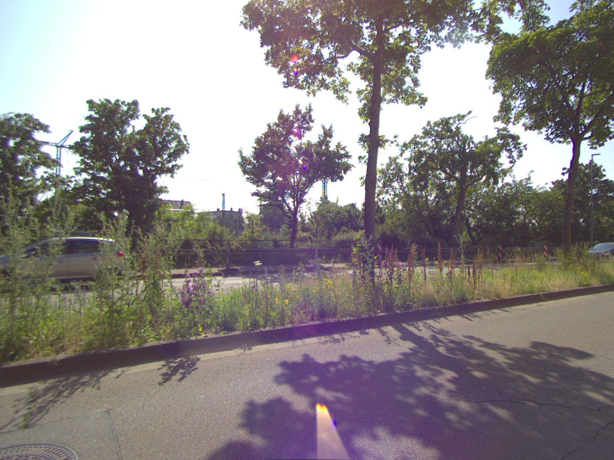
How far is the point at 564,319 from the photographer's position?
21.2 feet

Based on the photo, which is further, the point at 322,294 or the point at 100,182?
the point at 100,182

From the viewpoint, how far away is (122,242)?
5.09 m

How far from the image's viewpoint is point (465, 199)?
31867mm

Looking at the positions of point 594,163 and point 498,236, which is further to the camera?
point 594,163

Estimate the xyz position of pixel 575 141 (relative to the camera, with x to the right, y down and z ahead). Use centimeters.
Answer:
(909, -288, 1275)

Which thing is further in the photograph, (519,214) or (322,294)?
(519,214)

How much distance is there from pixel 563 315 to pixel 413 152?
2199 cm

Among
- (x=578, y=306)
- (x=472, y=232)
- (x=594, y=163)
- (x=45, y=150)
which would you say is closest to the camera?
(x=578, y=306)

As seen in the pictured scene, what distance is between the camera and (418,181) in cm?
2695

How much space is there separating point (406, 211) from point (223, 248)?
51.2ft

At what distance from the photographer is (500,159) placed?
3009cm

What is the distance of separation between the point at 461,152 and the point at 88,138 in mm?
23261

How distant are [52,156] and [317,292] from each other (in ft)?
61.1

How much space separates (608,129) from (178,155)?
2005cm

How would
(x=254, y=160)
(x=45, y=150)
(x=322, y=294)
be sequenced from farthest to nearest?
(x=254, y=160) → (x=45, y=150) → (x=322, y=294)

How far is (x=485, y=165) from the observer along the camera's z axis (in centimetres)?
2759

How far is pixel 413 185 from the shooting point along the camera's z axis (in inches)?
1064

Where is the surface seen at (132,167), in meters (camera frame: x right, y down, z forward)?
(-8.36, -2.87, 18.22)

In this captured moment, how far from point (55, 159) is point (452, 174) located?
26.3 m

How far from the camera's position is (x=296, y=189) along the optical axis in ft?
72.7

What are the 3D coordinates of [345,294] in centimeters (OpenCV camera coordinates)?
(66, 106, 639)

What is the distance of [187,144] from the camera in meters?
23.0
